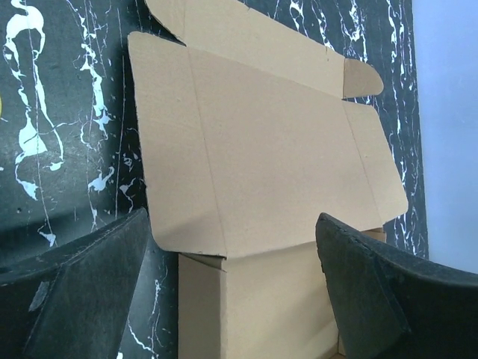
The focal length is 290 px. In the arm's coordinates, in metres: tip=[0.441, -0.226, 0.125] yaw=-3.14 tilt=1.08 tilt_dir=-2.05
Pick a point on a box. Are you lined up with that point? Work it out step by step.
Box: pixel (255, 146)
Going straight down, the gripper lands at: (179, 212)
Error right in the picture ~ 0.088 m
Error up in the picture ~ 0.053 m
Picture right, in the arm's axes = (cos(yaw), sin(yaw)) = (cos(-3.14), sin(-3.14)) = (-1.000, -0.002)
Picture up, in the arm's axes = (-sin(yaw), cos(yaw)) = (0.002, -1.000)
Move = error right * picture right + error up * picture up = 0.088 * (-1.000, -0.002) + 0.053 * (0.002, -1.000) = (-0.088, -0.053) m
Goal = tip + move = (0.441, -0.226) + (-0.088, -0.053) = (0.353, -0.279) m
Length of the move = sqrt((-0.088)**2 + (-0.053)**2) = 0.103 m
Lined up (within 0.02 m)? 0.103 >= 0.02, so no
